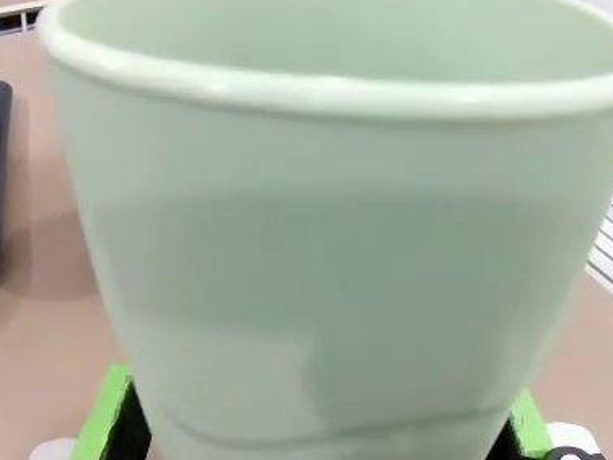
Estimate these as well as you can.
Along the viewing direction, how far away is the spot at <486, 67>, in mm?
approx. 104 millimetres
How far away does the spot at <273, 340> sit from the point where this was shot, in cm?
approx. 6.3 centimetres
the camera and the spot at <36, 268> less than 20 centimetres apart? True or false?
false
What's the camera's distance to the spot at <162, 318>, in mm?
approx. 67 millimetres
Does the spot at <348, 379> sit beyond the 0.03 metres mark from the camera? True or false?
true
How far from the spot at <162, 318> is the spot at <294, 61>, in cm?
approx. 7.0 centimetres
